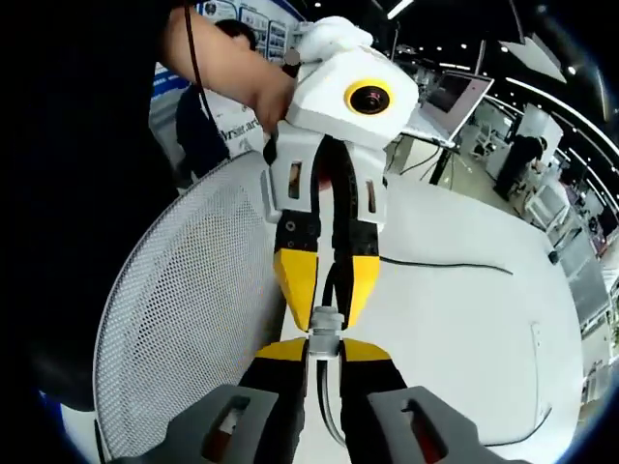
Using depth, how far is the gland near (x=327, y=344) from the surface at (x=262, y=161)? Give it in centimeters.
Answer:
I get 24.3 cm.
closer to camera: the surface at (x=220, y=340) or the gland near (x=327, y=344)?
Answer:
The gland near (x=327, y=344).
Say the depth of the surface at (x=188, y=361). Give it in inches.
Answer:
Roughly 5.7 in.
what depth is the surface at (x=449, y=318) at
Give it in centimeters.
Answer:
Its depth is about 27.3 cm.
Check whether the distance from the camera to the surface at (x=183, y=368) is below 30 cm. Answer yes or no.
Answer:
yes
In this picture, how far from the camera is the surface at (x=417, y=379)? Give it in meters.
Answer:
Roughly 0.210 m.
